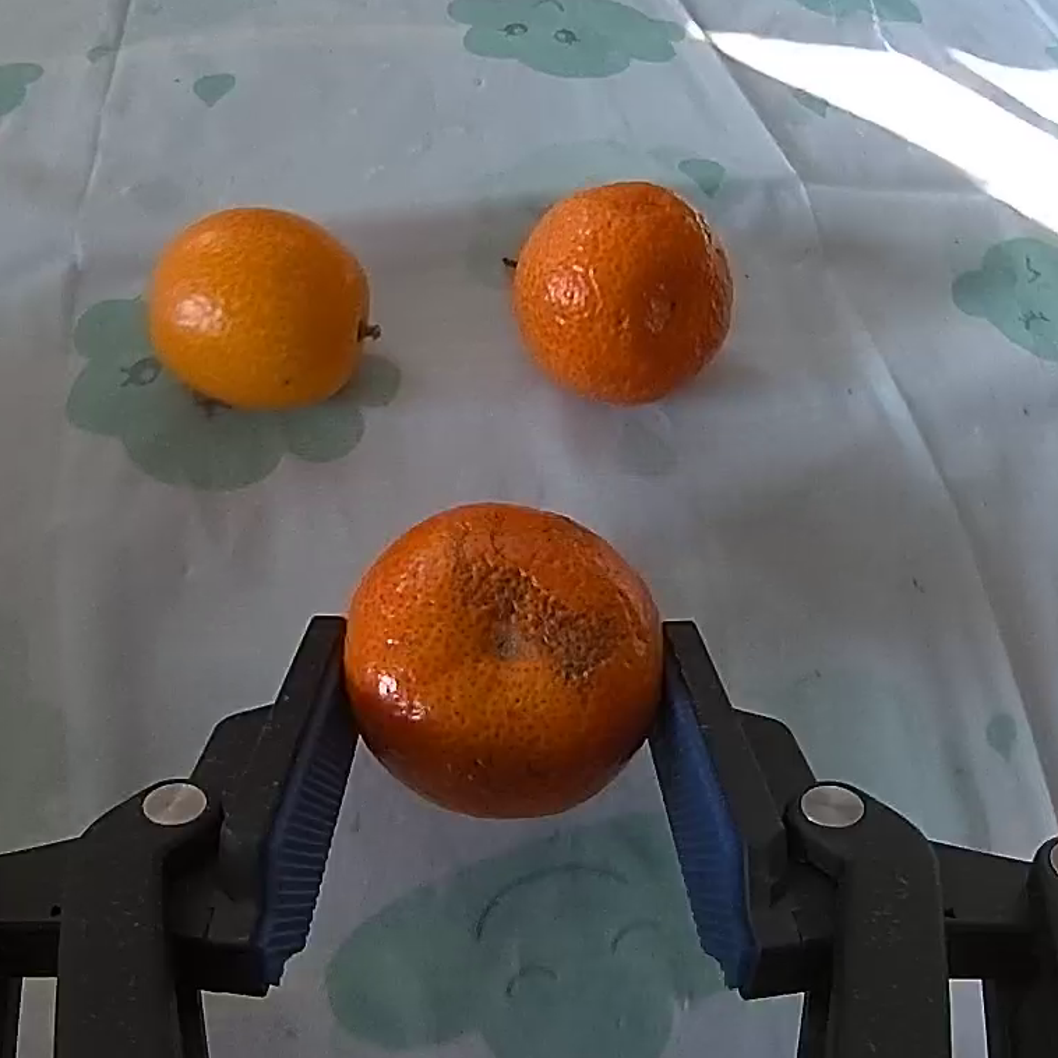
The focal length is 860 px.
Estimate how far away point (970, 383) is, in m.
0.174
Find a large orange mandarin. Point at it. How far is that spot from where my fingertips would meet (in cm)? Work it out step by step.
Where the fingertips would meet: at (497, 641), depth ~ 13.1 cm
Large orange mandarin: at (498, 659), depth ~ 9.5 cm
Forward = object depth - fingertip depth = 9.5 - 13.1 = -3.6 cm
Right of the fingertips ~ 0.0 cm
Down from the fingertips ~ -0.7 cm
Distance = sqrt(forward**2 + right**2 + down**2) = sqrt((-3.6)**2 + 0.0**2 + (-0.7)**2) = 3.7 cm
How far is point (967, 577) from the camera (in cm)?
15.0
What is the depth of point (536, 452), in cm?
15.7
